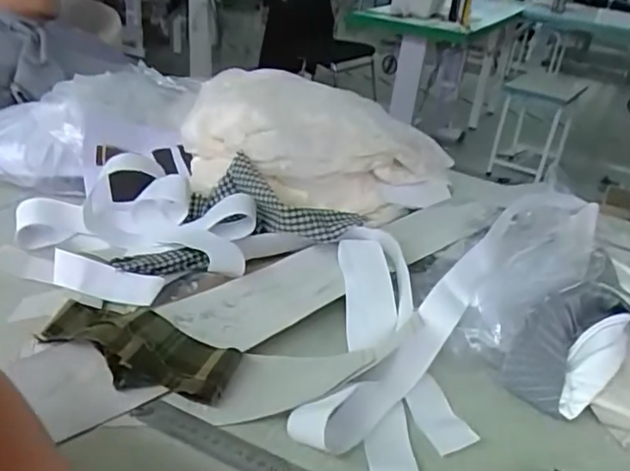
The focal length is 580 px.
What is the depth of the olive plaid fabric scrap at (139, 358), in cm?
49.7
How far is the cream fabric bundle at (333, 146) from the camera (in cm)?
76.4
